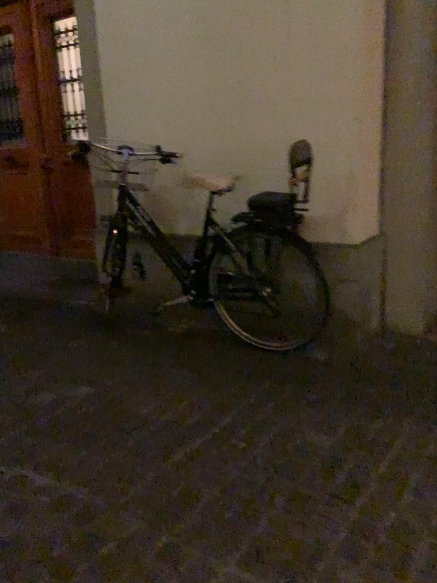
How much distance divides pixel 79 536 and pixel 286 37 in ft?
7.67

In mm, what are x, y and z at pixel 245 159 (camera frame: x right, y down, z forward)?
(147, -718, 2920)

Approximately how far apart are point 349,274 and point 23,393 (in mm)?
1752

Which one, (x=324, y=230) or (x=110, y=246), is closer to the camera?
(x=324, y=230)

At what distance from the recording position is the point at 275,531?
1.63m

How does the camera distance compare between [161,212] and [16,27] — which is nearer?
[161,212]

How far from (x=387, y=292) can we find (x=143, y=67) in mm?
1912

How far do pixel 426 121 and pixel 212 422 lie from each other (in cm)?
190

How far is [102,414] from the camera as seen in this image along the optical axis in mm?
2332

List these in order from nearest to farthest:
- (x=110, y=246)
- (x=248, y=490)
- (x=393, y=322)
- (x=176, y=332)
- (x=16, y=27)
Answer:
(x=248, y=490)
(x=393, y=322)
(x=176, y=332)
(x=110, y=246)
(x=16, y=27)

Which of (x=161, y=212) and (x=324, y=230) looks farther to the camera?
(x=161, y=212)

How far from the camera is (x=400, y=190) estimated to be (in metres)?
2.82

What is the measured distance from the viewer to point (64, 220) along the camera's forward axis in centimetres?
429

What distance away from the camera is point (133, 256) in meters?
3.59

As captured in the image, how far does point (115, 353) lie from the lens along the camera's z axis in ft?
9.73

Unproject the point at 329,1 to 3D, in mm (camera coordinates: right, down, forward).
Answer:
(513, -1338, 2463)

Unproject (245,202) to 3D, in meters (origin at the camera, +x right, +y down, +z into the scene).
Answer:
(0.14, -0.46, 2.79)

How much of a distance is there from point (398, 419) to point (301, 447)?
1.49ft

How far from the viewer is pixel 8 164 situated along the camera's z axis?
15.0ft

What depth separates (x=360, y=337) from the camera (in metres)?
2.95

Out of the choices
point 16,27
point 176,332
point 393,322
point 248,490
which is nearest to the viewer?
point 248,490

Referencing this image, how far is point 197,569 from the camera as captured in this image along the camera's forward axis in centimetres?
151

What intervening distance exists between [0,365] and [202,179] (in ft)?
4.70
